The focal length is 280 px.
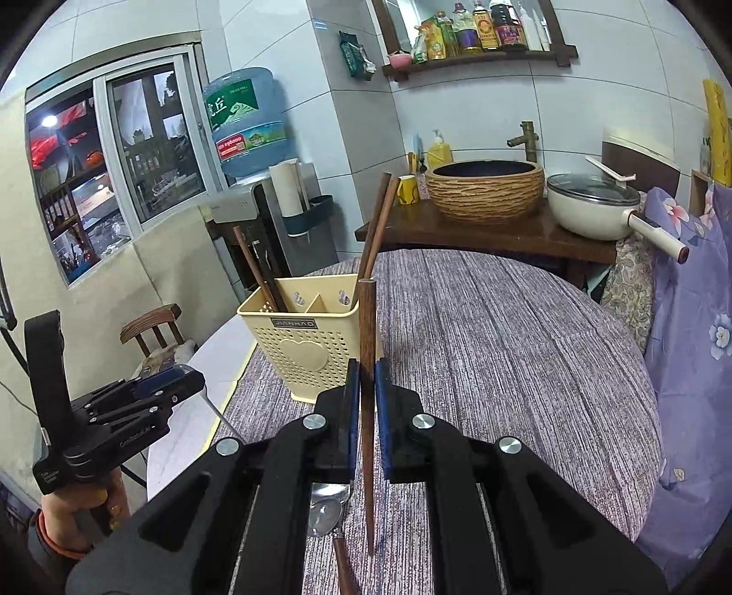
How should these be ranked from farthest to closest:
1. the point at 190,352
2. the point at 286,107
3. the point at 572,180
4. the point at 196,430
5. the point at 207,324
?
the point at 207,324
the point at 286,107
the point at 190,352
the point at 572,180
the point at 196,430

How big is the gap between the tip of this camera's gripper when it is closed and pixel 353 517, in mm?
200

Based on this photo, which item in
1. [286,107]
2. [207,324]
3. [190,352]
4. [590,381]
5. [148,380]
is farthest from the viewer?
[207,324]

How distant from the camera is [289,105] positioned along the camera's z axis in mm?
815

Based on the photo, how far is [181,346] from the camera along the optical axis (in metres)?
0.74

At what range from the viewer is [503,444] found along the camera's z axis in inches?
2.60

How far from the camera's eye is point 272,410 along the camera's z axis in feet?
1.15

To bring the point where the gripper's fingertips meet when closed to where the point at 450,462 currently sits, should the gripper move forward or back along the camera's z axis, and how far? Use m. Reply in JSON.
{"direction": "back", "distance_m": 0.067}

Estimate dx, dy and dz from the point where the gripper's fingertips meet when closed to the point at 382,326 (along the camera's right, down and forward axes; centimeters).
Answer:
(2.4, 1.4, 33.1)

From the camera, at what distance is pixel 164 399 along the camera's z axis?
0.502 feet

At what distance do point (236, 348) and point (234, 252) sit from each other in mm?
640

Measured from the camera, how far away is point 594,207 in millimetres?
456

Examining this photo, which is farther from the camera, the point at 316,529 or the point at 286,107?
the point at 286,107

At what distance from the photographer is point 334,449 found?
0.237ft

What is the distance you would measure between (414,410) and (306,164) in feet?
3.26

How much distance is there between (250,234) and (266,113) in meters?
0.42

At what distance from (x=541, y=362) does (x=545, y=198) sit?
78.4cm

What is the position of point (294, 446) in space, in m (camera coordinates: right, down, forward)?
(-0.020, 0.042, 0.068)

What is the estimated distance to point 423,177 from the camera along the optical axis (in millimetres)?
989

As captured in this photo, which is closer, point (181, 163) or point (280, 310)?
point (280, 310)

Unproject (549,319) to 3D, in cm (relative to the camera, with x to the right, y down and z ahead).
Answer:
(28.6, 3.8, 37.4)

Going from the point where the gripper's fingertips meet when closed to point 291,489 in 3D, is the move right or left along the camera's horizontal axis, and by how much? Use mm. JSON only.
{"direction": "left", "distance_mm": 19}

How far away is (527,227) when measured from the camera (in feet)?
2.16

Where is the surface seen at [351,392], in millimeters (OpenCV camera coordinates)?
(-6, 35, 98)

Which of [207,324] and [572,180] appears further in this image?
[207,324]

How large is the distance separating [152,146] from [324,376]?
1.11 metres

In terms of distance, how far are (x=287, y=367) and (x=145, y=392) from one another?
0.575 ft
